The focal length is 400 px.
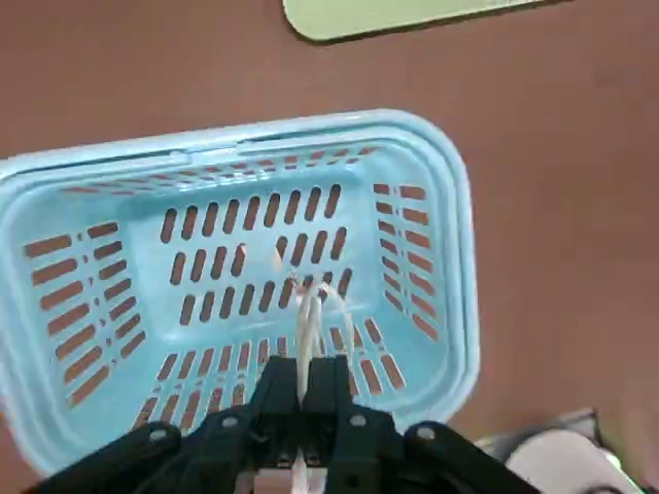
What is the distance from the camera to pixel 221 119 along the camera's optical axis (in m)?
0.403

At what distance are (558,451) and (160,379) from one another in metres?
0.492

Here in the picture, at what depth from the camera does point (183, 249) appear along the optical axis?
42.2 centimetres

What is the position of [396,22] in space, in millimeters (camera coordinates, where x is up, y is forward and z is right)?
(234, 403, 65)

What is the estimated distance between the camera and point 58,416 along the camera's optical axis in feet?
0.915

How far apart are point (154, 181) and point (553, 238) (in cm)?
43.7

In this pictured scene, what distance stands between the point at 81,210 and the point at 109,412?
16.5 centimetres

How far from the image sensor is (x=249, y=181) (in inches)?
16.15

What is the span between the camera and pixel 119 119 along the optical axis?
39.2cm

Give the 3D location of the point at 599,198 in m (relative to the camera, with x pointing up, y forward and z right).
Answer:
(0.063, 0.470, 0.318)

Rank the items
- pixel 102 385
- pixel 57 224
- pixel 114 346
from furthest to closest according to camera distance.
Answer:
pixel 114 346 > pixel 102 385 > pixel 57 224

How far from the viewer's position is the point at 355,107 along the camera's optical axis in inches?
16.39

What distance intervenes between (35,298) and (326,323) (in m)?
0.263

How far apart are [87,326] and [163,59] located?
260 mm

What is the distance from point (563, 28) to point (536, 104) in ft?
0.268

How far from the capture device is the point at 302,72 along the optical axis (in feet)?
1.323

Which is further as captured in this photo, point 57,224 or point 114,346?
point 114,346

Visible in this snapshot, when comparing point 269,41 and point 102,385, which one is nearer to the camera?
point 102,385

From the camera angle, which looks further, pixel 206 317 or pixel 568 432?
pixel 568 432

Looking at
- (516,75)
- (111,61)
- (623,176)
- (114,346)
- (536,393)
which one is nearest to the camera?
(114,346)

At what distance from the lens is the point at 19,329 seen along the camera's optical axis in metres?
0.258

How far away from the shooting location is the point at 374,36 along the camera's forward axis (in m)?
0.405

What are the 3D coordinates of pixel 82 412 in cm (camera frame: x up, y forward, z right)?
(-12.3, 30.0, -19.0)
